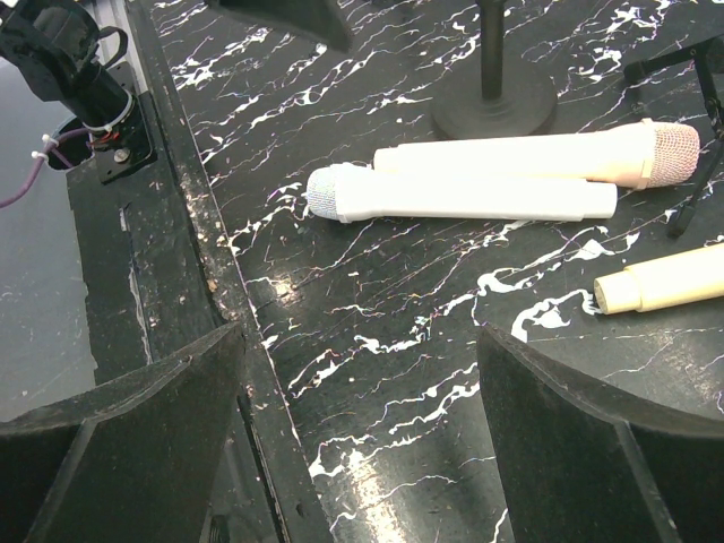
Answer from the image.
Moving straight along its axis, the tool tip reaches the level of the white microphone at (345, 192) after 20 centimetres.
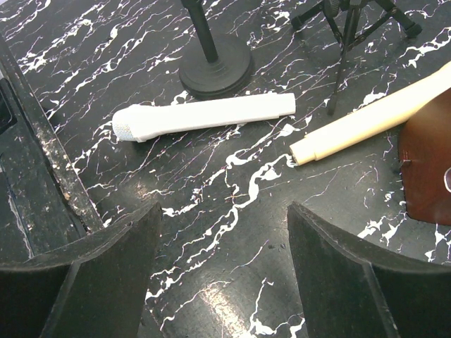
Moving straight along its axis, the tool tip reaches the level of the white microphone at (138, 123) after 19 centimetres.
